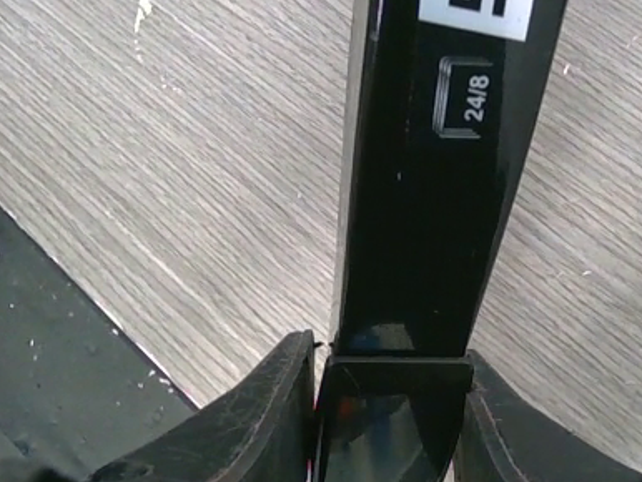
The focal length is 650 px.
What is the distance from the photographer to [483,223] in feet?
0.356

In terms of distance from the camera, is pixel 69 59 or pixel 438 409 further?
pixel 69 59

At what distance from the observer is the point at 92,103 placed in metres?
0.275

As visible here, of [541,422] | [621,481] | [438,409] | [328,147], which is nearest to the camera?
[621,481]

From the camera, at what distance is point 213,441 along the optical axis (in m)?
0.089

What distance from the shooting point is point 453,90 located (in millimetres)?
98

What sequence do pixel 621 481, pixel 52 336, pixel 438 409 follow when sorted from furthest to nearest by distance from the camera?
pixel 52 336 → pixel 438 409 → pixel 621 481

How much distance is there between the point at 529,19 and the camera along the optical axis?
0.309 ft

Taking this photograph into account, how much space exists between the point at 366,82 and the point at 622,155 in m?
0.141

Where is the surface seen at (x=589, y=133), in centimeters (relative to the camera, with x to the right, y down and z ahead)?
(8.9, -3.6, 21.0)

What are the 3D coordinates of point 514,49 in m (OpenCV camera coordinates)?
(0.029, -0.029, 0.096)

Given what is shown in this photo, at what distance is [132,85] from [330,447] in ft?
0.632

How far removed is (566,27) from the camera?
21.8 centimetres

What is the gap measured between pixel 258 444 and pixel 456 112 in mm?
57

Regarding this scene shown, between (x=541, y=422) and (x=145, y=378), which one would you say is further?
(x=145, y=378)

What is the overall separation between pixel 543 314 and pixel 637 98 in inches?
3.06

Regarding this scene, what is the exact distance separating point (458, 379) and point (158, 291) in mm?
158

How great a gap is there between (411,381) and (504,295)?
101 millimetres

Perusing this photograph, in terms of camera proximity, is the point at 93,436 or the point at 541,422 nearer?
the point at 541,422

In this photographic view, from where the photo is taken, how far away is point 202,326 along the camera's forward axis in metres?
0.244

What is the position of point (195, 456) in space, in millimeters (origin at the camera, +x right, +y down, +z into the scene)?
(-16, 27, 83)

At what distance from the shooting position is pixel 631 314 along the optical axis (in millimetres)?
197

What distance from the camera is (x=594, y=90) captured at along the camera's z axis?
0.693 feet
